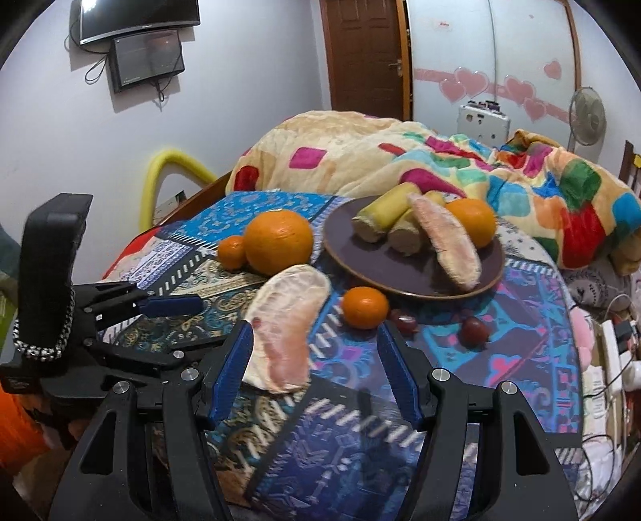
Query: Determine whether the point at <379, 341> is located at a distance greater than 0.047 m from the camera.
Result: Yep.
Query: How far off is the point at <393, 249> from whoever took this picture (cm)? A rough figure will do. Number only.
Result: 24
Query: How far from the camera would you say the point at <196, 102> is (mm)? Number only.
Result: 1096
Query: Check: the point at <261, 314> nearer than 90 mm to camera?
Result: Nope.
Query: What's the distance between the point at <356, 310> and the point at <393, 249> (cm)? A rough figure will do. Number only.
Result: 10
